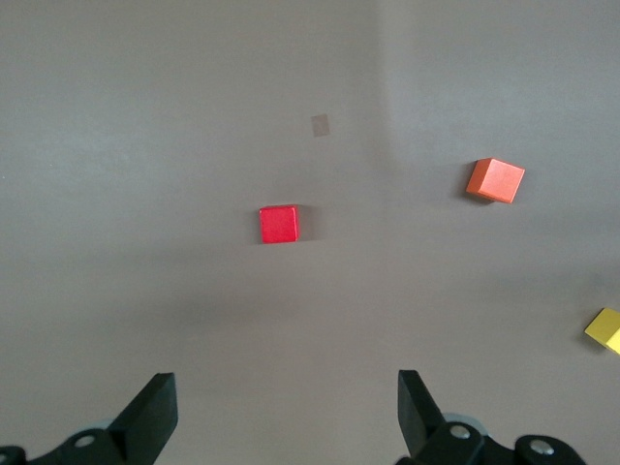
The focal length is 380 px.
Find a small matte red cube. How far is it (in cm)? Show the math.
Location: (278, 218)
Opposite edges: (261, 225), (298, 222)
Span in the image = √((298 − 261)² + (225 − 222)²) = 37 px
True span ≈ 5.2 cm
Distance = focal length × true span ÷ span in the image = 380 × 5.2 ÷ 37 = 53.4 cm
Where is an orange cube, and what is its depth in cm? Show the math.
Location: (496, 178)
Opposite edges: (488, 198), (502, 161)
Span in the image = √((502 − 488)² + (198 − 161)²) = 40 px
True span ≈ 5.3 cm
Distance = focal length × true span ÷ span in the image = 380 × 5.3 ÷ 40 = 50.4 cm
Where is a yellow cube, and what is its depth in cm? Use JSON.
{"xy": [604, 329], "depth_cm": 55.2}
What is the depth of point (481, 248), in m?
0.565
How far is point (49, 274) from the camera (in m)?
0.593
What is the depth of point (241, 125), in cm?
55.0
